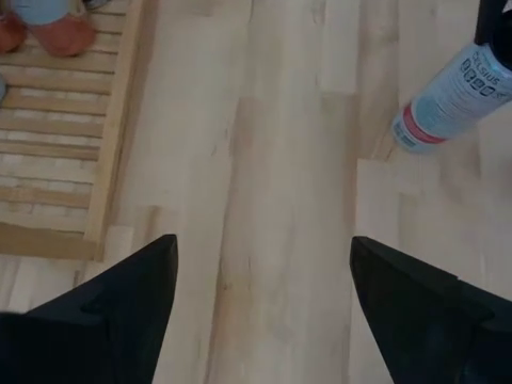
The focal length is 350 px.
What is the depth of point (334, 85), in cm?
40.7
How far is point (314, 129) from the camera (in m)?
0.394
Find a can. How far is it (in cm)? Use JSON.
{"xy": [496, 69], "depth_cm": 24.5}
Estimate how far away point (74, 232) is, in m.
0.359
